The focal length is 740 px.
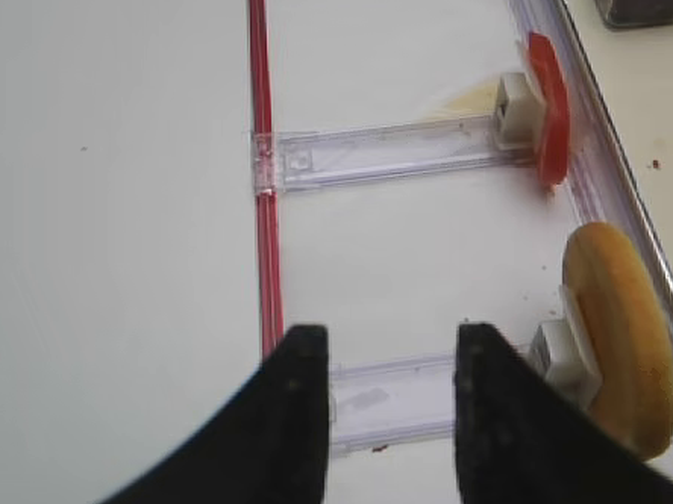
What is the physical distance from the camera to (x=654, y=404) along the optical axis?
24.8 cm

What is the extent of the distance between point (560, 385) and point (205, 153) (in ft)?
0.744

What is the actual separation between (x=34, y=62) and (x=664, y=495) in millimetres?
469

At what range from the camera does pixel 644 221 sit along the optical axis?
353mm

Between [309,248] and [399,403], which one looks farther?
[309,248]

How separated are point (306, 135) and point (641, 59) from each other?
0.203 metres

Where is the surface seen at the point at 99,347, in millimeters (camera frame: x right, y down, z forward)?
(-111, 44, 364)

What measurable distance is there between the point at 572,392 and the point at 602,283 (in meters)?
0.070

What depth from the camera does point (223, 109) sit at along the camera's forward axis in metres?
0.432

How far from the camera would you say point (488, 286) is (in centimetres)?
36.1

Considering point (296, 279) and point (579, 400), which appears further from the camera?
point (296, 279)

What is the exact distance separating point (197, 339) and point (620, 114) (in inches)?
10.18

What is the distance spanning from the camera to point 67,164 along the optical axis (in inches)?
16.58

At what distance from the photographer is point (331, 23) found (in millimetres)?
462

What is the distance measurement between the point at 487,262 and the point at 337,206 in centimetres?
8.4

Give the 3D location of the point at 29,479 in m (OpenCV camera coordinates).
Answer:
(-0.130, 0.096, 0.336)

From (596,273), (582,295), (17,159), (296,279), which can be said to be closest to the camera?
(596,273)

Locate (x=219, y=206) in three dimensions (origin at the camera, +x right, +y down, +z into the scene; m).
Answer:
(-0.062, -0.024, 0.398)

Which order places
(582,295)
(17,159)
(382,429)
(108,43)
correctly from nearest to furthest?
(582,295), (382,429), (17,159), (108,43)

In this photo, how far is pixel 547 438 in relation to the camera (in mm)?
81

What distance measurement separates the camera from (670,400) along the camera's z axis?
0.809 feet

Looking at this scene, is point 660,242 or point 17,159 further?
point 17,159

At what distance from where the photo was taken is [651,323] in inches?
9.66
